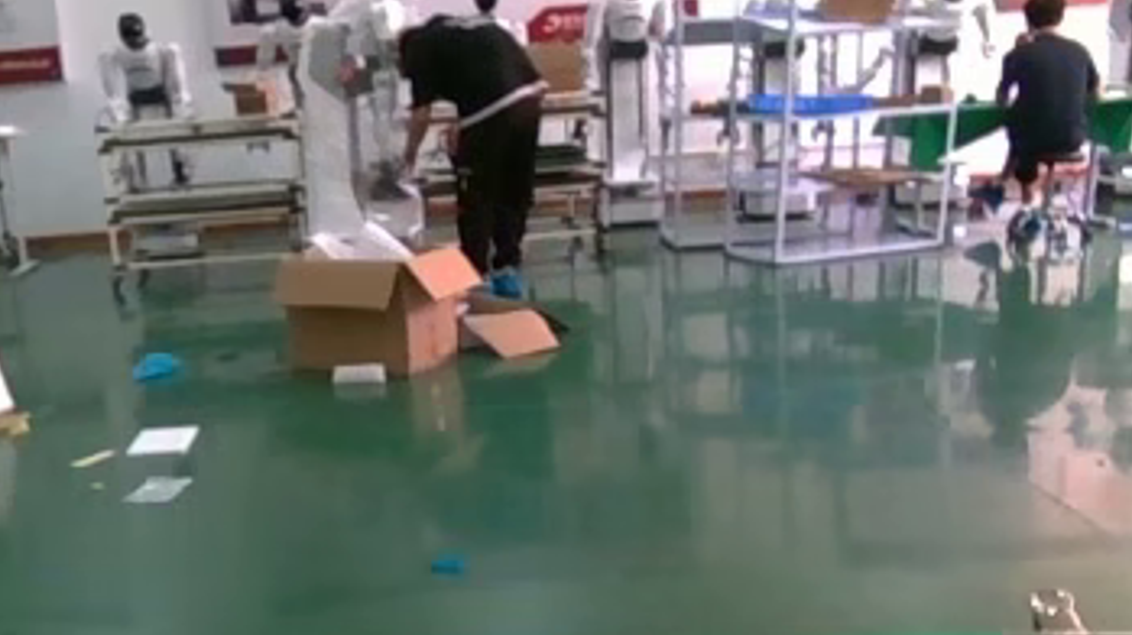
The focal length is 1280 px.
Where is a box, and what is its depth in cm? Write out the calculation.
Position in the image: (355, 309)
Edges: (287, 314), (456, 310)
Apparent span = √((456 − 287)² + (314 − 310)²) = 169 px
Actual span ≈ 62.4 cm
Distance = focal length × actual span / apparent span = 1280 × 62.4 / 169 = 472.6 cm
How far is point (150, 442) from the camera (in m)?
4.157
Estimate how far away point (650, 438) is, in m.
3.843
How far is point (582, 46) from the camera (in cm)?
625.0
